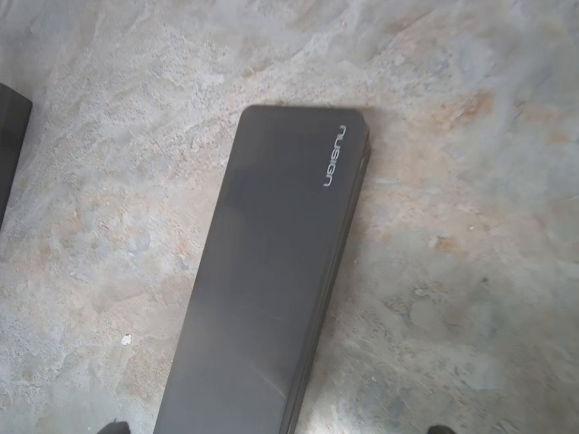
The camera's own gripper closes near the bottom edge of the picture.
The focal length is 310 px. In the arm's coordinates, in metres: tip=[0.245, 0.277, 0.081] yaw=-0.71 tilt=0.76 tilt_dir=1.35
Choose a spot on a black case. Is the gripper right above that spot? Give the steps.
Black case: pixel (299, 151)
Spot straight below the gripper: (336, 389)
Gap right in the picture ~ -0.009 m
Gap up in the picture ~ 0.113 m
Picture right, in the arm's axes = (cos(yaw), sin(yaw)) = (cos(-0.71), sin(-0.71)) = (0.758, -0.652)
Picture up, in the arm's axes = (-sin(yaw), cos(yaw)) = (0.652, 0.758)
Move = gap right * picture right + gap up * picture up = -0.009 * (0.758, -0.652) + 0.113 * (0.652, 0.758) = (0.067, 0.092) m
New position = tip + move = (0.245, 0.277) + (0.067, 0.092) = (0.312, 0.369) m
Distance to move = sqrt(0.067**2 + 0.092**2) = 0.114 m
Lined up (within 0.02 m)? 0.114 >= 0.02, so no
